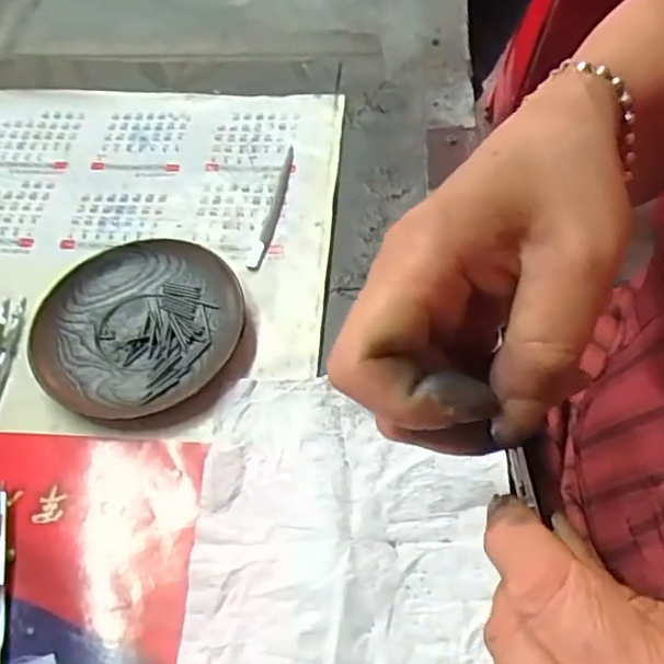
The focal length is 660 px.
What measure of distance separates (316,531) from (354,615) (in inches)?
1.59

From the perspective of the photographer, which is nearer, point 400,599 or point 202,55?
point 400,599

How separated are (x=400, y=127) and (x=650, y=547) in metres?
0.322

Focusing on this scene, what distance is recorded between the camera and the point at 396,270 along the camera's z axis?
0.569ft

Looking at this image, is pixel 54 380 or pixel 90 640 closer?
pixel 90 640

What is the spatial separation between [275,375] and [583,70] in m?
0.210

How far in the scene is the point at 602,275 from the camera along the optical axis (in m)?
0.179

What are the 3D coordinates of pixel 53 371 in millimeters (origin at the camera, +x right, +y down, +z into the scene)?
(-152, 22, 360)

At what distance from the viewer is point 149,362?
1.213 ft

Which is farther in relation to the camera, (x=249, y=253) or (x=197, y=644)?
(x=249, y=253)

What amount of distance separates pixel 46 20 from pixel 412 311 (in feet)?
1.925

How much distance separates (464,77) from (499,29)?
411 millimetres

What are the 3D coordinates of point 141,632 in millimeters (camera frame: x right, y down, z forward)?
(-85, 135, 296)

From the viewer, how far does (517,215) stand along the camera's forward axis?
0.183m

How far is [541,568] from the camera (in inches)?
6.30

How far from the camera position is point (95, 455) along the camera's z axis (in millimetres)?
345

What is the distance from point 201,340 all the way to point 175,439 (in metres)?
0.059

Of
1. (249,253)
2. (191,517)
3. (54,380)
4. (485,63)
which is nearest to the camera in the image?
(191,517)

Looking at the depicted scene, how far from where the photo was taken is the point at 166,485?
0.334m

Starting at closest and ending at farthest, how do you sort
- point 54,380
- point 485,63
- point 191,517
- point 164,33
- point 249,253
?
point 191,517
point 54,380
point 249,253
point 164,33
point 485,63

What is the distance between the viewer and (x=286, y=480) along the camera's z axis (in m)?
0.325

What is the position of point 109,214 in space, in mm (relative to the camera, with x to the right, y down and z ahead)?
(-149, -79, 440)

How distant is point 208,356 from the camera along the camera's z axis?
1.192 feet
